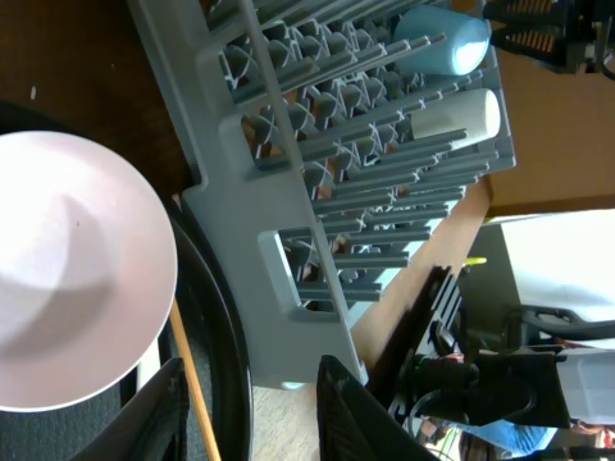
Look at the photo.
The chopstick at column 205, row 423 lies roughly 196 mm from the fingertips.
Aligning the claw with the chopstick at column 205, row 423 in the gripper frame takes 32 mm left and 156 mm down.
